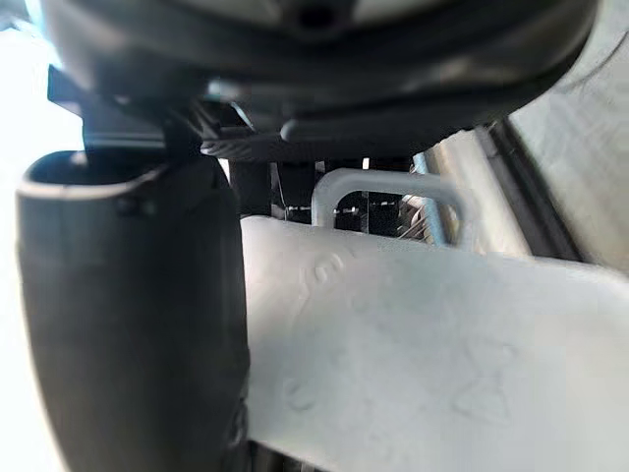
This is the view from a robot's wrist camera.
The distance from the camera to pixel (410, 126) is 2.4 inches.
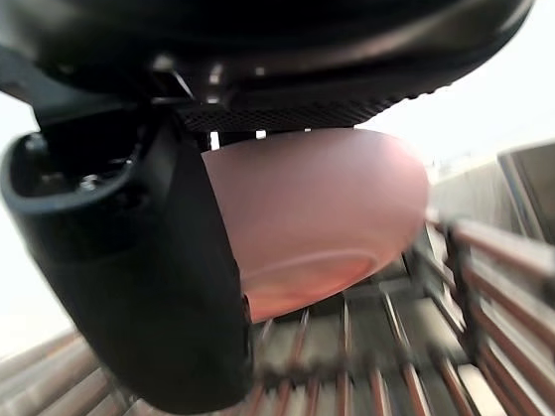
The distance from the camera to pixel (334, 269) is 3.7 inches.
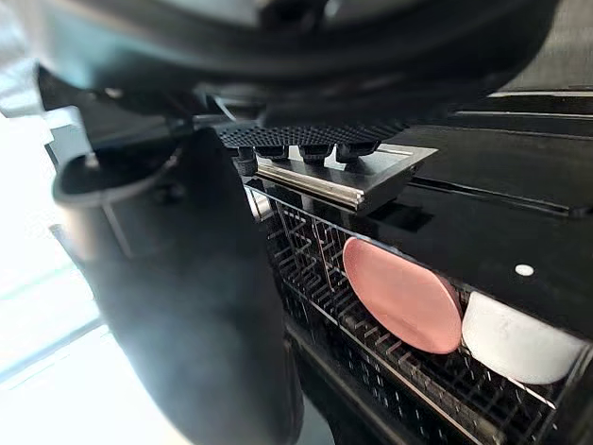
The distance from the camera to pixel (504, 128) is 7.7 inches.
